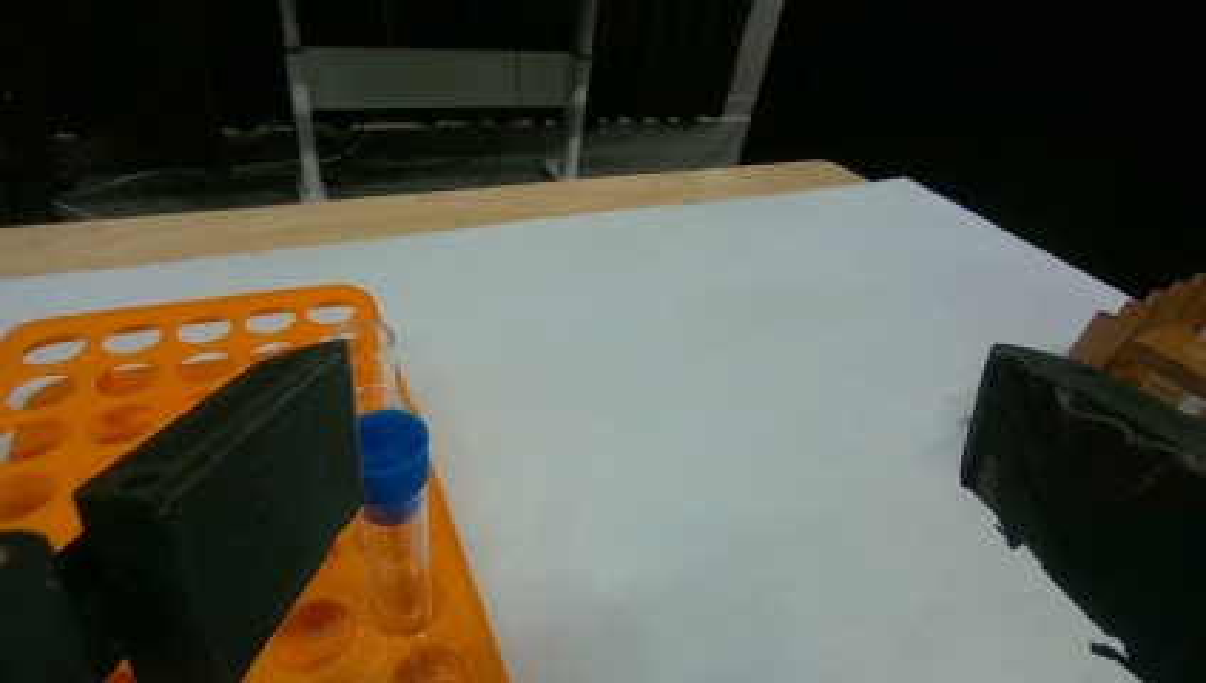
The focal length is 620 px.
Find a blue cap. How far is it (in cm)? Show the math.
Location: (396, 462)
Edges: (393, 411), (393, 505)
Size in the image = 505 - 411 = 94 px
Physical size ~ 1.8 cm
Distance = focal length * physical size / size in the image = 620 * 1.8 / 94 = 11.9 cm
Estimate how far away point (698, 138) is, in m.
2.491
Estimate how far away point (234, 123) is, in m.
1.787
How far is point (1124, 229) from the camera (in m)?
0.879
